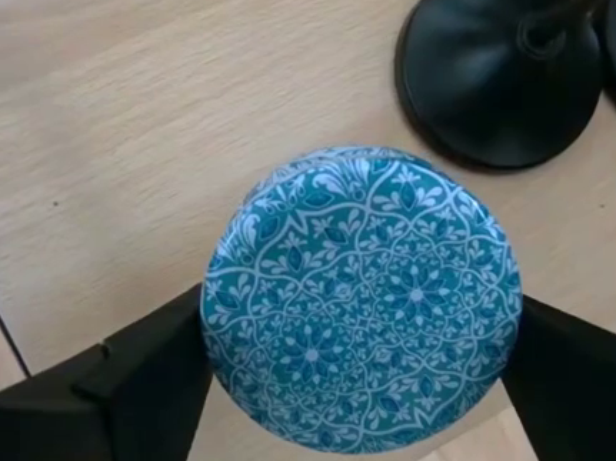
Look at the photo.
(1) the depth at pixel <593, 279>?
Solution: That's 15.1 cm.
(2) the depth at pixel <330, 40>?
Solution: That's 15.2 cm.
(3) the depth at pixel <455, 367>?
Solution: That's 8.3 cm.
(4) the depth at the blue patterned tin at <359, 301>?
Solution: That's 8.1 cm.
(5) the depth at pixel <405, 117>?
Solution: That's 15.1 cm.
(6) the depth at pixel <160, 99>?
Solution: That's 14.7 cm.
